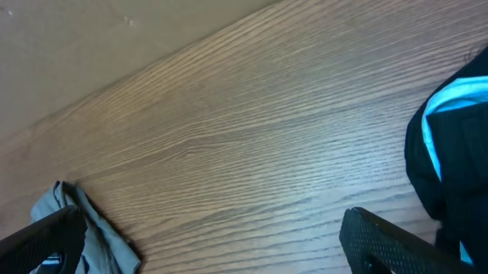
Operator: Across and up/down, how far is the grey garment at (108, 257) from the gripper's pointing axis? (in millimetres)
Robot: left 155 and down 279
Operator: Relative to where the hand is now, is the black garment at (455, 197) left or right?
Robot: right
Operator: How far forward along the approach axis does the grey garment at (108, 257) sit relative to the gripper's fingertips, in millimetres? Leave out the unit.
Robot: 209
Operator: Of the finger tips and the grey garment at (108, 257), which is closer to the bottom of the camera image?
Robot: the grey garment at (108, 257)
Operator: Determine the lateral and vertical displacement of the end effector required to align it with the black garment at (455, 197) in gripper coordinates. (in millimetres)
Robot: right 190 and down 74
